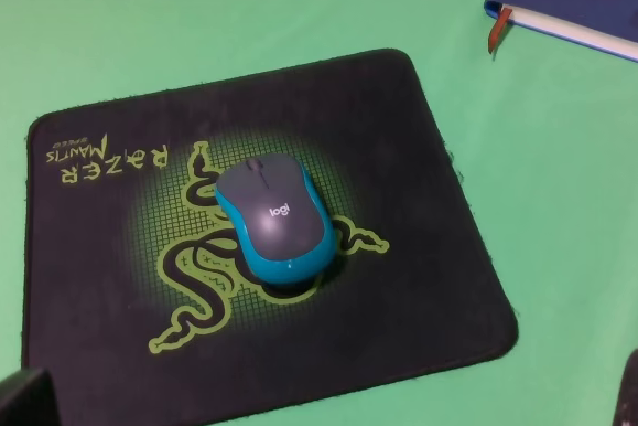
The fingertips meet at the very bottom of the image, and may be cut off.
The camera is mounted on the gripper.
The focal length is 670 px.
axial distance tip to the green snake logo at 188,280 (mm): 245
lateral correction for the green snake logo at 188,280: left
